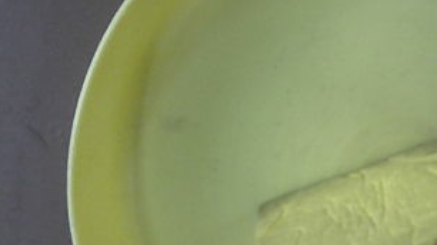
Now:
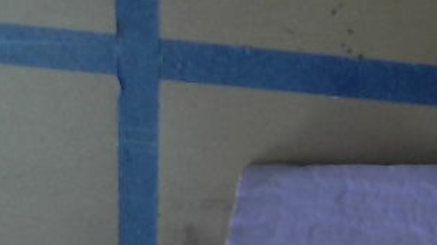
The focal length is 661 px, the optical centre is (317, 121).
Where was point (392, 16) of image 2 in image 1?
out of view
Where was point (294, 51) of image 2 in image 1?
out of view
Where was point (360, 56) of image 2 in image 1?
out of view
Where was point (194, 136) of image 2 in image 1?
out of view
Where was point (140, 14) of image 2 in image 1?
out of view
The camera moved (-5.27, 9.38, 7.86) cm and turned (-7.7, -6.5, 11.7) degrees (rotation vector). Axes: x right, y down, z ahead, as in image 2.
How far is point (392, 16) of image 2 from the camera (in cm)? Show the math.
Same point in image 1: out of view, so can't triangulate
Depth by eye ≈ 15.2 cm
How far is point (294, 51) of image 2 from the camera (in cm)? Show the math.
Same point in image 1: out of view, so can't triangulate
Depth by eye ≈ 15.6 cm
